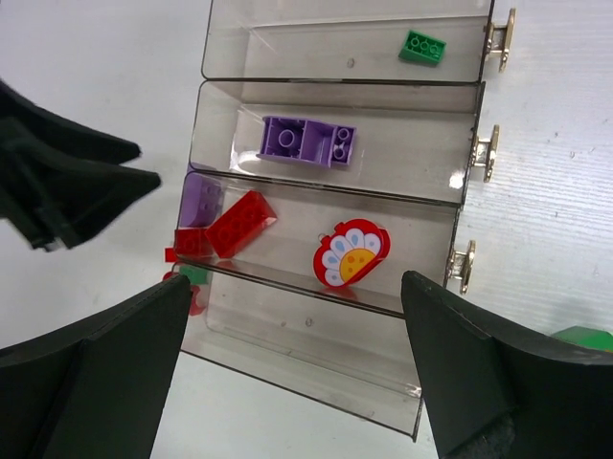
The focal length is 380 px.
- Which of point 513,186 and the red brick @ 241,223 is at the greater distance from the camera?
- the red brick @ 241,223
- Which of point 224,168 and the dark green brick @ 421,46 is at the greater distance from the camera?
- point 224,168
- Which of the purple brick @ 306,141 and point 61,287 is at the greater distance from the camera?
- point 61,287
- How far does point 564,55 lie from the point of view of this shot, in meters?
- 0.275 meters
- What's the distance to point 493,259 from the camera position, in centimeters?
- 29.0 centimeters
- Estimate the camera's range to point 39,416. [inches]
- 2.6 inches
